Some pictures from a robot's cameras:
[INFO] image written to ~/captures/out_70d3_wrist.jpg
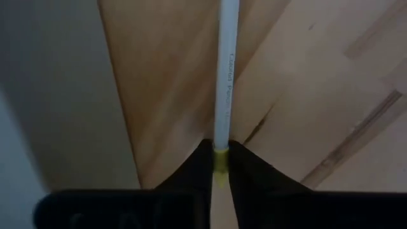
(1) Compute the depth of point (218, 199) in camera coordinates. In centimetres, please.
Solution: roughly 10.4 centimetres
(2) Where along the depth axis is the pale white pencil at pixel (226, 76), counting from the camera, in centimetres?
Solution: roughly 7.5 centimetres
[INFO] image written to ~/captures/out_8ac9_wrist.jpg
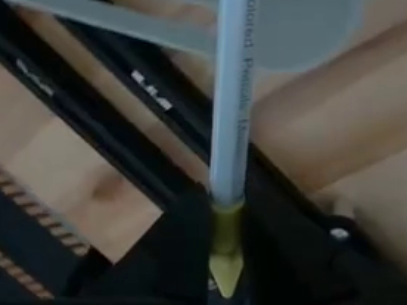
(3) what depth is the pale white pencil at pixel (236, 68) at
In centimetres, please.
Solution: roughly 8.1 centimetres
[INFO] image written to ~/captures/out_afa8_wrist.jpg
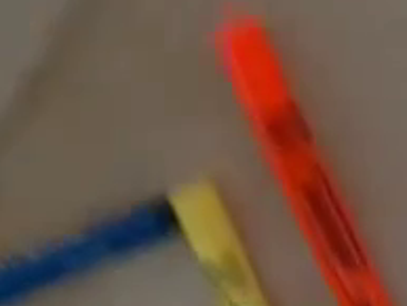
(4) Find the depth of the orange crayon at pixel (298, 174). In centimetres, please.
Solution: roughly 13.0 centimetres
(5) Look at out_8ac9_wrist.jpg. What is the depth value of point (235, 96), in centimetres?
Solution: roughly 8.4 centimetres
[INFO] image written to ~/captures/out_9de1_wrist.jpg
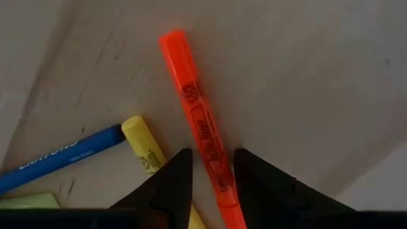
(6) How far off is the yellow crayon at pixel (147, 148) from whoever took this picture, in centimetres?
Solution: roughly 9.5 centimetres
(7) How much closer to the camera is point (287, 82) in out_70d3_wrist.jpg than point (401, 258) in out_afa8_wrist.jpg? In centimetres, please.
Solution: 6.1 centimetres
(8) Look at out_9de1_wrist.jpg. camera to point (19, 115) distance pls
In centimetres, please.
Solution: roughly 9.4 centimetres
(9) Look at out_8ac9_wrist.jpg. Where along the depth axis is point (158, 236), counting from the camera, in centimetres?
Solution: roughly 7.8 centimetres
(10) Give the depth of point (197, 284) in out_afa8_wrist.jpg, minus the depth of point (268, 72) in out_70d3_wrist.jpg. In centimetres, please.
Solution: 6.9 centimetres
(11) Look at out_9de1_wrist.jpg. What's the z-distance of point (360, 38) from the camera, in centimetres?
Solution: roughly 8.5 centimetres
